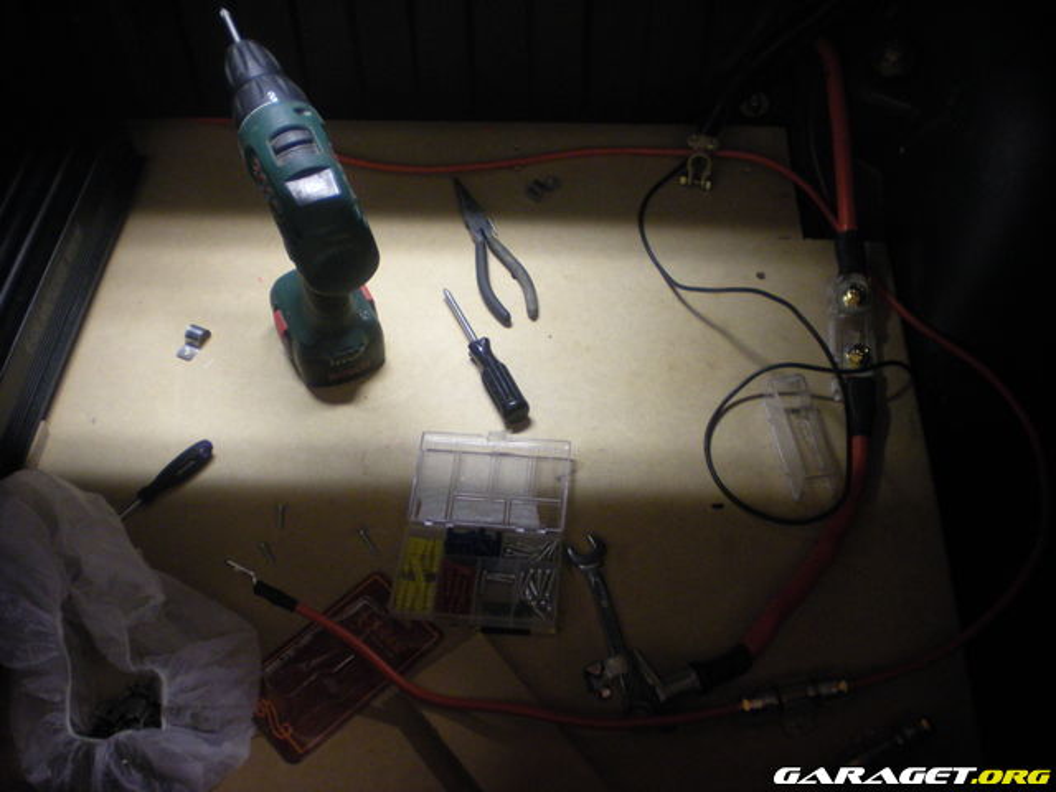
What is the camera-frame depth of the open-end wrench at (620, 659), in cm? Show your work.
Opposite edges: (573, 544), (632, 710)
Physical size across the line of sight ≈ 12.3 cm
Apparent size = √((632 − 573)² + (710 − 544)²) = 176 px
Focal length ≈ 1160 px
Depth = focal length × physical size ÷ apparent size = 1160 × 12.3 ÷ 176 = 81.1 cm
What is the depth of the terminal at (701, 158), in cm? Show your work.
Opposite edges: (705, 133), (694, 187)
Physical size across the line of sight ≈ 5.3 cm
Apparent size = √((705 − 694)² + (187 − 133)²) = 55 px
Depth = focal length × physical size ÷ apparent size = 1160 × 5.3 ÷ 55 = 111.8 cm
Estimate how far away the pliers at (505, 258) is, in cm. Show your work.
Opposite edges: (460, 179), (531, 321)
Physical size across the line of sight ≈ 14.4 cm
Apparent size = √((531 − 460)² + (321 − 179)²) = 159 px
Depth = focal length × physical size ÷ apparent size = 1160 × 14.4 ÷ 159 = 105.1 cm
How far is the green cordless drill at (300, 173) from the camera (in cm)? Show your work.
Opposite edges: (231, 16), (305, 382)
Physical size across the line of sight ≈ 30.4 cm
Apparent size = √((305 − 231)² + (382 − 16)²) = 373 px
Depth = focal length × physical size ÷ apparent size = 1160 × 30.4 ÷ 373 = 94.5 cm
